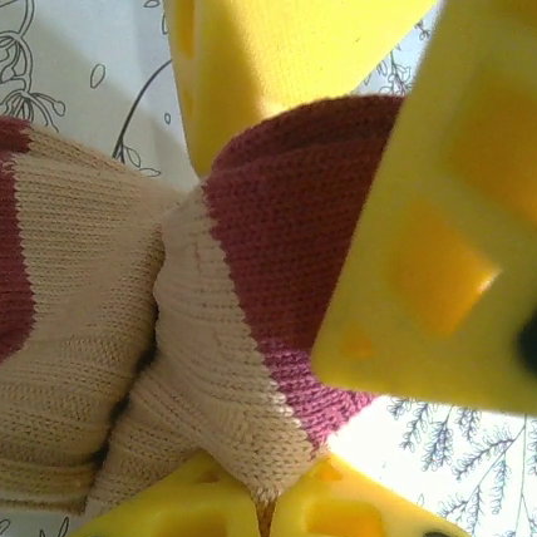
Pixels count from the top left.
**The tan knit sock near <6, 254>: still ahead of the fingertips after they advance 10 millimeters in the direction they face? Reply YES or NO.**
YES

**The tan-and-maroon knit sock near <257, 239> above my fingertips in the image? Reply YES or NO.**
YES

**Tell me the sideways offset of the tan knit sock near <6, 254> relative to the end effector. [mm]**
left by 52 millimeters

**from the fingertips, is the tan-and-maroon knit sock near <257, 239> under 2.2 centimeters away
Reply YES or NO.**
NO

